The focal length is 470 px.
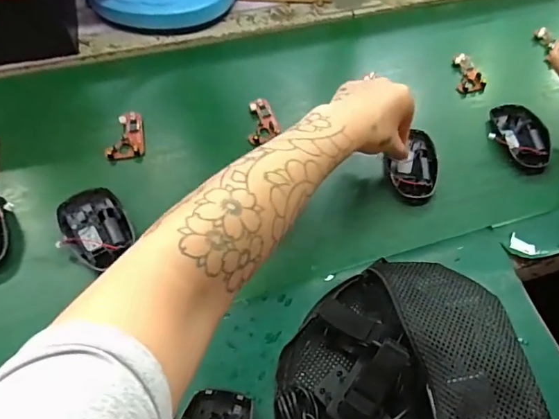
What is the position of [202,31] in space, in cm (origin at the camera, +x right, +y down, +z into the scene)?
(-10.0, -24.3, 71.7)

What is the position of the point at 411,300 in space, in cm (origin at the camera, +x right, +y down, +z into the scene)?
(11.1, 7.7, 37.4)

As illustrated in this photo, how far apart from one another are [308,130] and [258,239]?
0.13 metres

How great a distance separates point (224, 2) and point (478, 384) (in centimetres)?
62.2

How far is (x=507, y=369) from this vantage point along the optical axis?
31.9 centimetres

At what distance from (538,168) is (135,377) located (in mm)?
505

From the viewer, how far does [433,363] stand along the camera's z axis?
336 mm

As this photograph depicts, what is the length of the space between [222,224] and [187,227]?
2.0cm

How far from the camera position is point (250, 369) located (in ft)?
1.35

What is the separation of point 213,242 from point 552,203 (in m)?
0.41

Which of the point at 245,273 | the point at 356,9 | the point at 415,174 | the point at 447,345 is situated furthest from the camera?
the point at 356,9

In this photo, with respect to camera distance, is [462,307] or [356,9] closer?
[462,307]

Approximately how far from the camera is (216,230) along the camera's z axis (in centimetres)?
27.7

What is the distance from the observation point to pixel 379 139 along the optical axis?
0.45 metres

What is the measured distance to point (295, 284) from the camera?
464mm

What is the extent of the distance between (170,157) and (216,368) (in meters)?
0.36

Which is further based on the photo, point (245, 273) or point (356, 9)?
point (356, 9)

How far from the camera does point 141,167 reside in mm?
676

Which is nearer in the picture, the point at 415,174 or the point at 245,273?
the point at 245,273

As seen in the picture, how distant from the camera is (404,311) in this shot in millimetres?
365

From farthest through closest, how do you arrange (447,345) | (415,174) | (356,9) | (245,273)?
(356,9)
(415,174)
(447,345)
(245,273)

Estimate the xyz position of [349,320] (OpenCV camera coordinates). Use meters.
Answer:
(0.061, 0.098, 0.396)

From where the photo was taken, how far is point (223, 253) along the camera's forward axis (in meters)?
0.28
